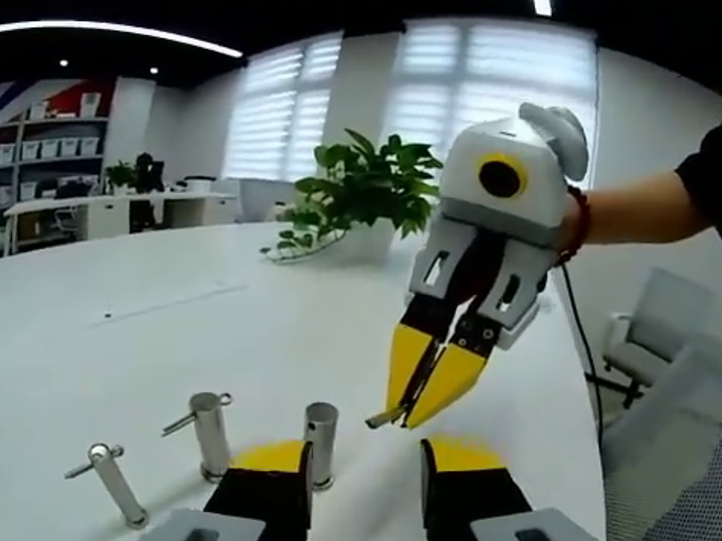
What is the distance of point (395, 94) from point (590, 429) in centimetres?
297.9

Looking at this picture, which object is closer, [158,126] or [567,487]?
[567,487]

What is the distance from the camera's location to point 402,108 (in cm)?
262.1

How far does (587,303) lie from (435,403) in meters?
2.42

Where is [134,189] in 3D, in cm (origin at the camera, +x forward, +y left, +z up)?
(276.7, 242.5, 93.9)

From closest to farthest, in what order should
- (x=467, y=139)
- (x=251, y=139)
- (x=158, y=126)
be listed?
(x=467, y=139) → (x=251, y=139) → (x=158, y=126)

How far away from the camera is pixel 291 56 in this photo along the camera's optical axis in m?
3.39

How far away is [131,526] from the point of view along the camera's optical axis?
106 millimetres

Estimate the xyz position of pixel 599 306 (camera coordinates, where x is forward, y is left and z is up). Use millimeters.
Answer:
(1869, -1745, -217)

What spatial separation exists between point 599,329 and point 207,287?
2.48m

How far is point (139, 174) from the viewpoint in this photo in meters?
2.77

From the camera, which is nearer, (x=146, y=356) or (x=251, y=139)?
(x=146, y=356)

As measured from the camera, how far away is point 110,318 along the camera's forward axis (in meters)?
0.34

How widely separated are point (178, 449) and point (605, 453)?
0.40 metres

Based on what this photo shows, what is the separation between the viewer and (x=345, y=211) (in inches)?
31.68

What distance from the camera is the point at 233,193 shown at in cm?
359.7

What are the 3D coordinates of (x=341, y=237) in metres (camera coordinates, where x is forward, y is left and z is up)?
(0.834, 0.051, 0.085)

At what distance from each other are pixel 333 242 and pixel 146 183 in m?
3.30

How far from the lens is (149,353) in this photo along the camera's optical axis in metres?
0.29

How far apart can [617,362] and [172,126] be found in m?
6.45

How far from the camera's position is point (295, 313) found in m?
0.47

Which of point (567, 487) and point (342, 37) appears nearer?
point (567, 487)

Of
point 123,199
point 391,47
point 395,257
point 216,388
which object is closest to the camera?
point 216,388
